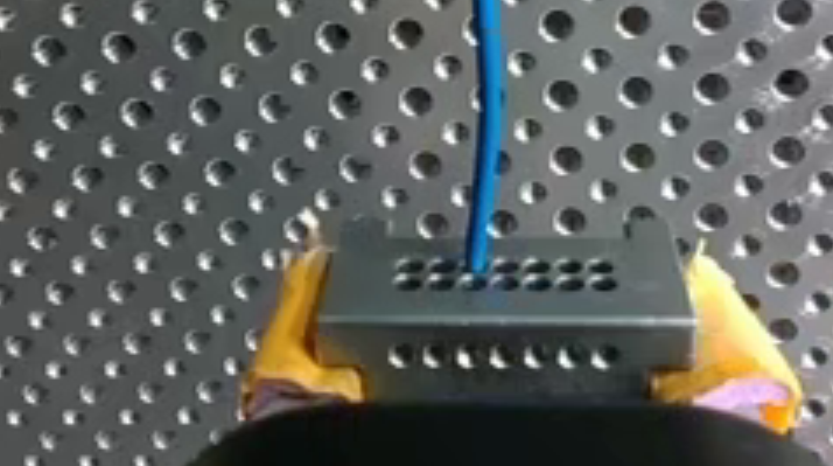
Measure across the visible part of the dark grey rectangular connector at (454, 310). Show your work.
Real size ≈ 4.1 cm
Opposite edges: (320, 310), (691, 310)
Size in pixels = 691 - 320 = 371 px
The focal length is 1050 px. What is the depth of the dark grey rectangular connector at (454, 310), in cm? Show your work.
Distance = focal length · real size / size in pixels = 1050 · 4.1 / 371 = 11.6 cm
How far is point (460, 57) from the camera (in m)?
0.283
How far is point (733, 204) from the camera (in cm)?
29.6
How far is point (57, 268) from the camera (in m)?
0.327
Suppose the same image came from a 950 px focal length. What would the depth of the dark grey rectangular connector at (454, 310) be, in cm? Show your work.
Distance = focal length · real size / size in pixels = 950 · 4.1 / 371 = 10.5 cm
